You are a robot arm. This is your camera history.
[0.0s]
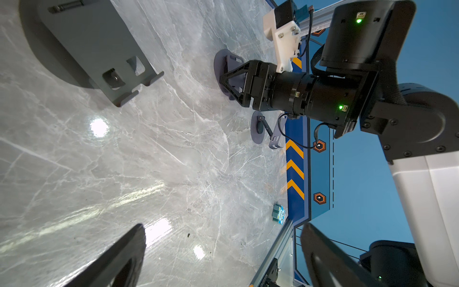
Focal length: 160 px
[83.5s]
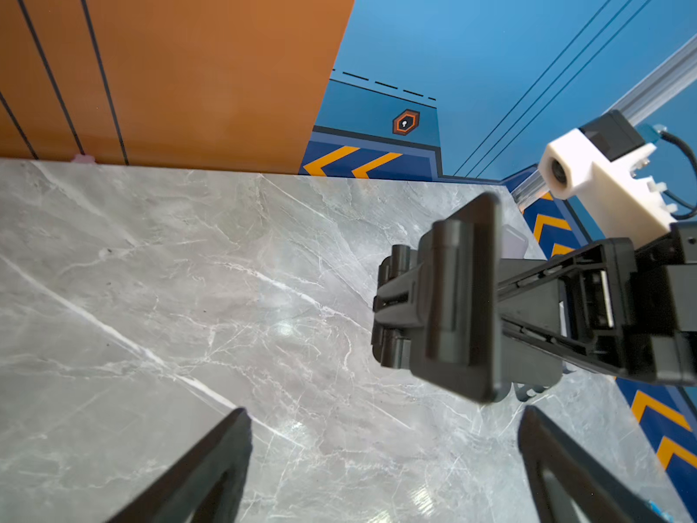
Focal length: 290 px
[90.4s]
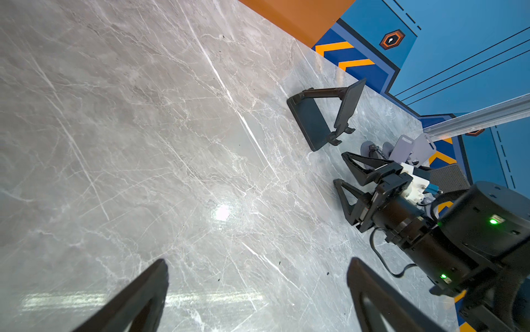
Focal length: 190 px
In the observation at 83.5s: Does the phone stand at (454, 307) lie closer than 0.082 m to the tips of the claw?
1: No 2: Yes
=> 2
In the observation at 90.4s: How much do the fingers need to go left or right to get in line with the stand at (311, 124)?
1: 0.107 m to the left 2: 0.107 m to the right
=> 2
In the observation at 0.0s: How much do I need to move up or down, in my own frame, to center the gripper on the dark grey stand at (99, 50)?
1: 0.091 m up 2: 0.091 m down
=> 1
